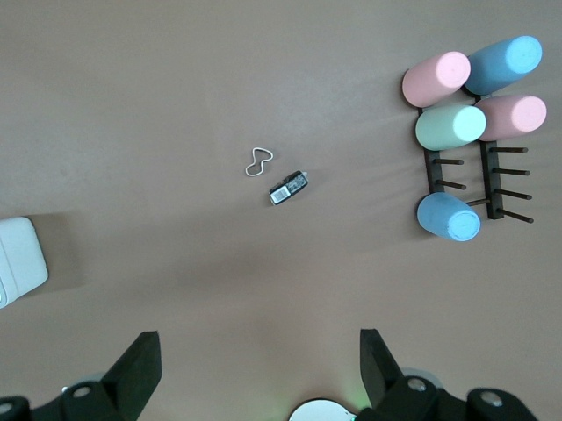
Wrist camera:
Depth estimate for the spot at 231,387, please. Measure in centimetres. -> 74.5 cm or so.
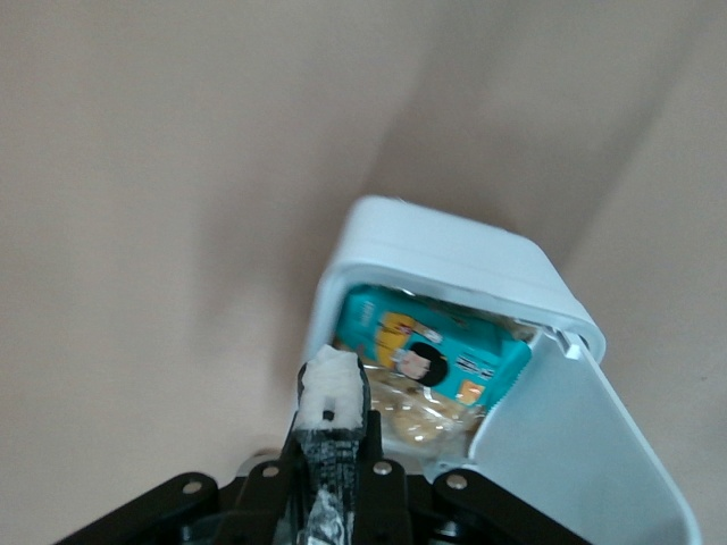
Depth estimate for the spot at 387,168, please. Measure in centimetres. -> 30.0 cm or so.
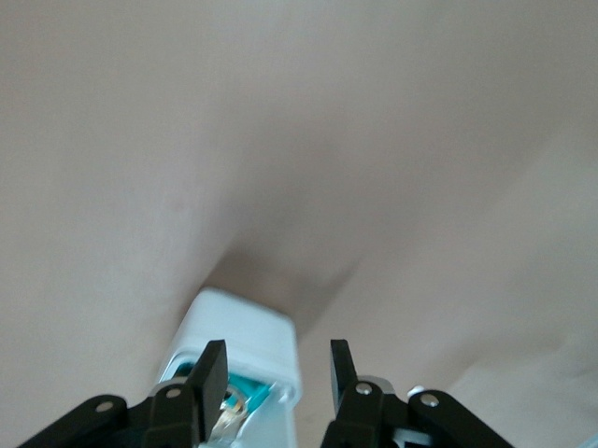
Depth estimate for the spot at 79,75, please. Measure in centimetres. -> 35.2 cm or so.
